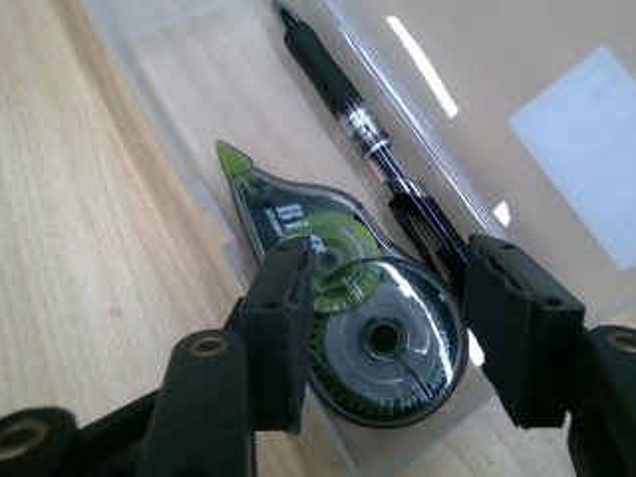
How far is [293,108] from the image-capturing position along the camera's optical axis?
0.524 feet

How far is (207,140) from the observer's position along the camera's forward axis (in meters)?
0.153

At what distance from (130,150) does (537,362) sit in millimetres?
137

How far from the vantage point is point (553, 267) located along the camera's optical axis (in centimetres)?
14.9

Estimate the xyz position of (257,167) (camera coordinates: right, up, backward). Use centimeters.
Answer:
(-1.9, 2.3, -14.1)

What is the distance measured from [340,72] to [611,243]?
0.343ft

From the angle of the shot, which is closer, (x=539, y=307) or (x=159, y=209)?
(x=539, y=307)

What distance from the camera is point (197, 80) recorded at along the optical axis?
0.160 metres

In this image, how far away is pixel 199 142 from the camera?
0.153 metres

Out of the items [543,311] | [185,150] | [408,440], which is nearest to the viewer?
[543,311]

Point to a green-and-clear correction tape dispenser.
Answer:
(330, 225)

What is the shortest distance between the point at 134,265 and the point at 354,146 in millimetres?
83

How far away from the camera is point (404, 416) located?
0.387 ft

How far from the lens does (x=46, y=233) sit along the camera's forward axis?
13.9cm

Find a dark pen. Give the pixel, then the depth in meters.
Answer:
(360,124), 0.152 meters

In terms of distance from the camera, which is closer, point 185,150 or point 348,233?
point 348,233

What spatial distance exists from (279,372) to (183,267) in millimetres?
75

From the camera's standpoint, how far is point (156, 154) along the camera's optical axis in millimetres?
150

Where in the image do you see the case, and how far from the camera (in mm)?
(181, 110), 156 mm

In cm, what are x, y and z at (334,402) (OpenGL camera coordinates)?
(0.5, -4.6, -12.0)
